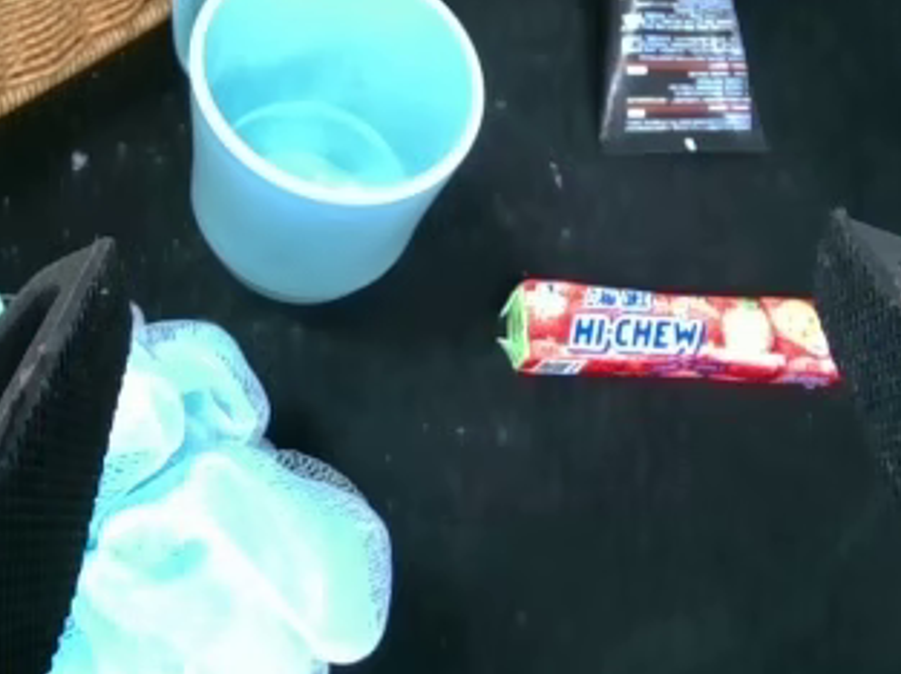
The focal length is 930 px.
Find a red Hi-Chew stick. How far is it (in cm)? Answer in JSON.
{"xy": [672, 335], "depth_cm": 32.4}
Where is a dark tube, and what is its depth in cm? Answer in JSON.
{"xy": [669, 33], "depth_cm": 37.5}
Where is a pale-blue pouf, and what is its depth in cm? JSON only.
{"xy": [185, 586], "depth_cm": 19.1}
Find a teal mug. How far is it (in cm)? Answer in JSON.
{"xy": [329, 113], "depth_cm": 31.3}
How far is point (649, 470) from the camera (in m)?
0.322
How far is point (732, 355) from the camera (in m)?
0.328
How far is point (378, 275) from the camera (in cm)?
30.3
